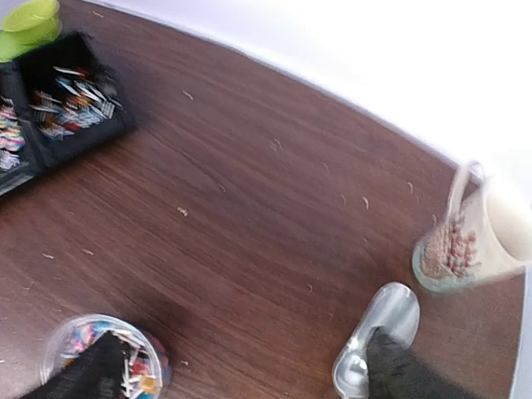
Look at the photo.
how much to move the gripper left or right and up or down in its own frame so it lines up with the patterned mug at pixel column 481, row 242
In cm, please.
22.1 cm to the right, 5.7 cm down
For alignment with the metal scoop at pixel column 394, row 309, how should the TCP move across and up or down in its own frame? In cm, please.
14.5 cm to the right, 12.6 cm down
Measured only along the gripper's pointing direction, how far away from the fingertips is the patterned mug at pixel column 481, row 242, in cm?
12.4 cm
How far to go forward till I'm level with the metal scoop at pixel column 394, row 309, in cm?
12.4 cm
